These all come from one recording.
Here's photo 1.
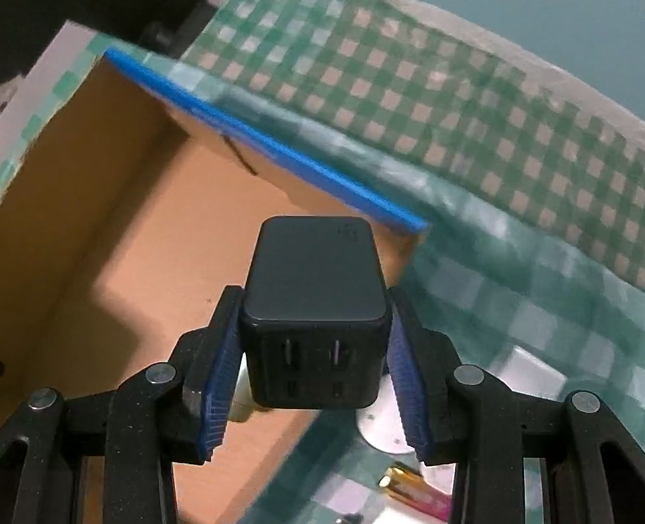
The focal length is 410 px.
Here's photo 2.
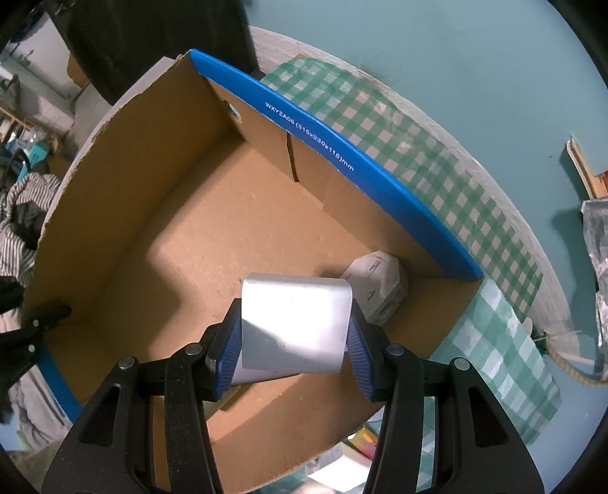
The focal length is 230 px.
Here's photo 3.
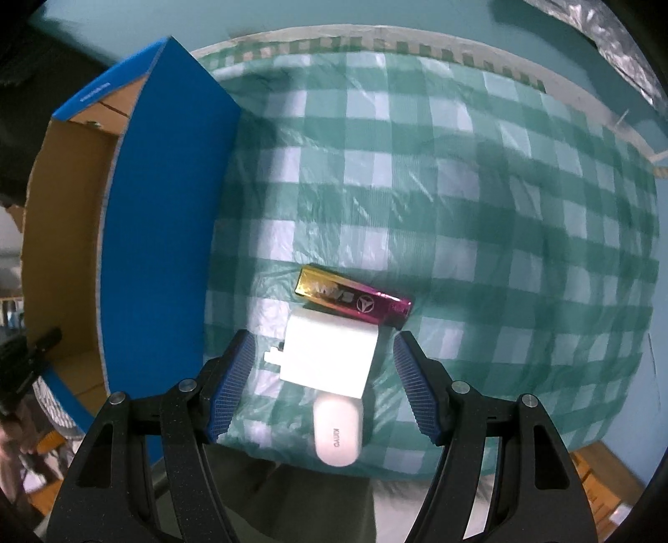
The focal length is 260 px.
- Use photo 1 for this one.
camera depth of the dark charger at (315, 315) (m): 0.095
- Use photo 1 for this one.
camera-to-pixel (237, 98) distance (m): 0.309
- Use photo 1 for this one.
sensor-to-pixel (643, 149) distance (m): 0.575
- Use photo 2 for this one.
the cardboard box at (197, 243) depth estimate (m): 0.205
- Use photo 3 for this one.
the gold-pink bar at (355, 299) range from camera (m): 0.170
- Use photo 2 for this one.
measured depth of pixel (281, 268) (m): 0.199
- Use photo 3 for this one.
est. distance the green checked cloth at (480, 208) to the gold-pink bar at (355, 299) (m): 0.115
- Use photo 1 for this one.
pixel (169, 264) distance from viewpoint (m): 0.299
